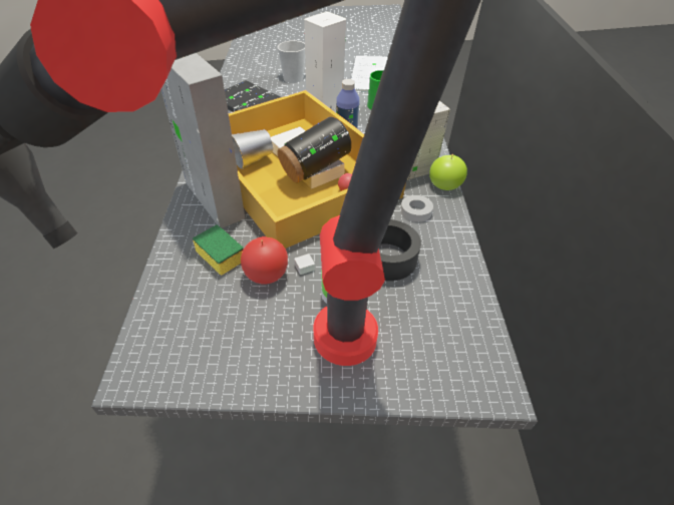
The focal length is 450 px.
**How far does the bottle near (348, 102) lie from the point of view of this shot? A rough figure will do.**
1051mm.

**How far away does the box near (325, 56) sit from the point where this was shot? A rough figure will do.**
1098mm.

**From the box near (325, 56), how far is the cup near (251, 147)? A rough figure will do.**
321mm.

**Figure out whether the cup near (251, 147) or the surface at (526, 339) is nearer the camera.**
The cup near (251, 147).

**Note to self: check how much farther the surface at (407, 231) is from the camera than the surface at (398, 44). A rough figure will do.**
437mm.

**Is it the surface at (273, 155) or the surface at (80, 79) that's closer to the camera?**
The surface at (80, 79).

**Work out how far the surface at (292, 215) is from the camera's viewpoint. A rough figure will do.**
801mm.

